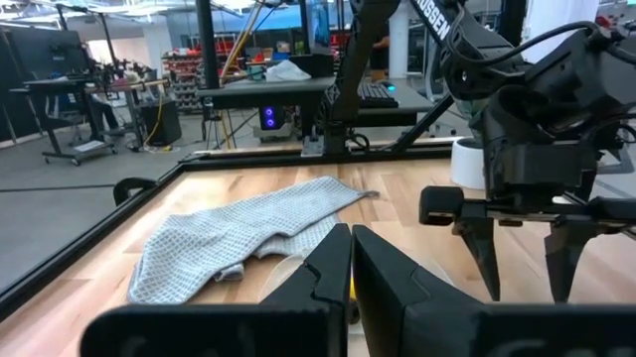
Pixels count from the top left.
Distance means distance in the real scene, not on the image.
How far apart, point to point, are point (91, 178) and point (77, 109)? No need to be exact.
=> 4 ft.
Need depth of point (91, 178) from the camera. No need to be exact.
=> 10 ft.
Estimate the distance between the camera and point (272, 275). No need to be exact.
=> 1 ft.
